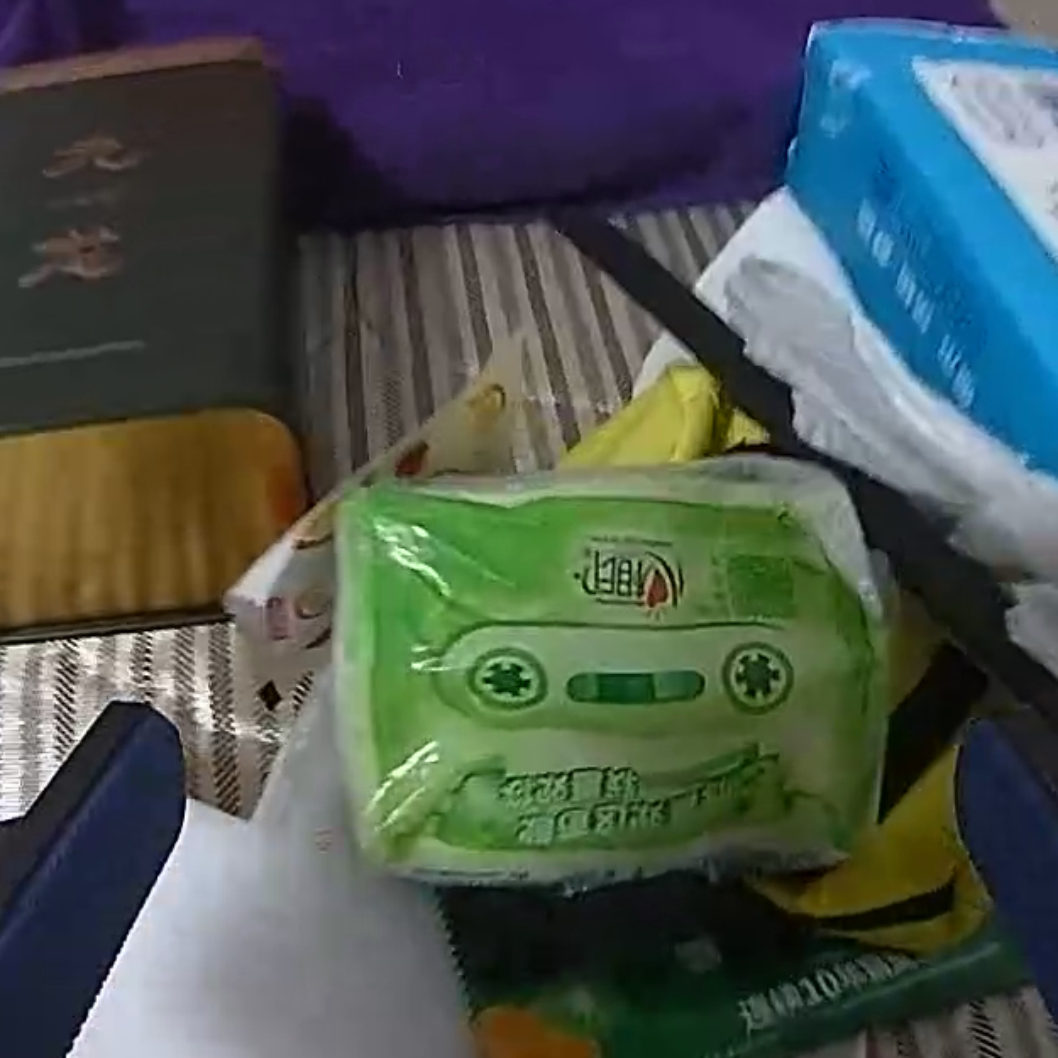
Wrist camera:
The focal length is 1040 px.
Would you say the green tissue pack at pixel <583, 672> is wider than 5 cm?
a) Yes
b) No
a) Yes
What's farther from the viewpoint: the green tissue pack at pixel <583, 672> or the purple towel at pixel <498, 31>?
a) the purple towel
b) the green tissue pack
a) the purple towel
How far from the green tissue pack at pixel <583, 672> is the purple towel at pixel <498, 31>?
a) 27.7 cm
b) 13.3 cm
a) 27.7 cm
